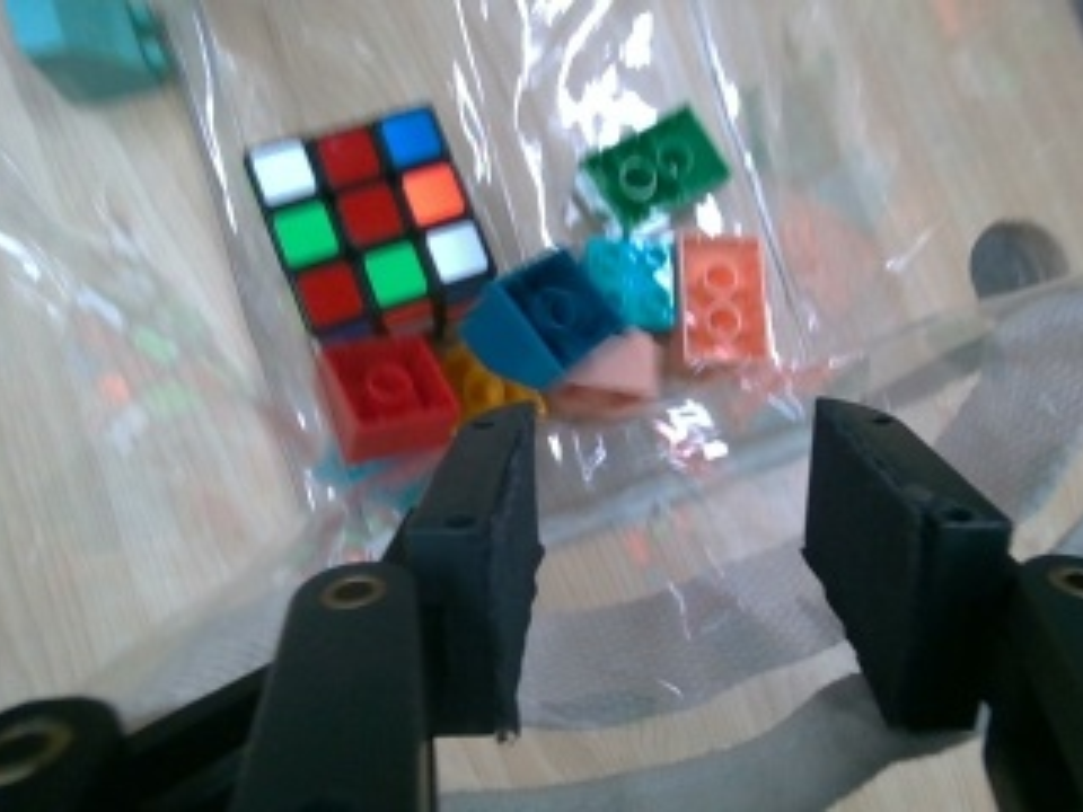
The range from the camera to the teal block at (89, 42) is 22.8 cm.
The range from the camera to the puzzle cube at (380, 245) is 20.8 cm.
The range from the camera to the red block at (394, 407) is 21.3 cm.
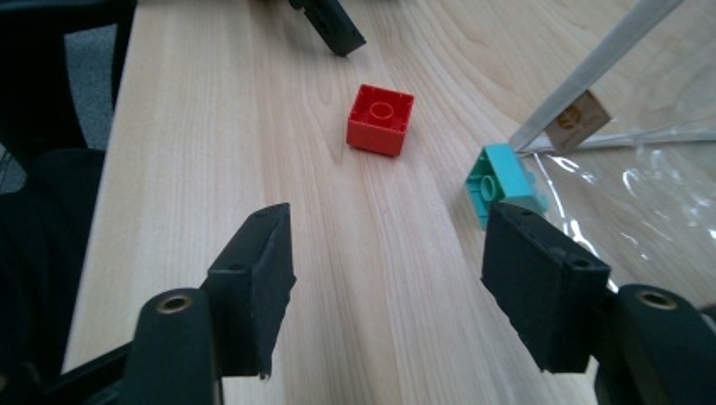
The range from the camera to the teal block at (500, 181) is 16.9 cm.
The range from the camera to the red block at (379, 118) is 19.9 cm.
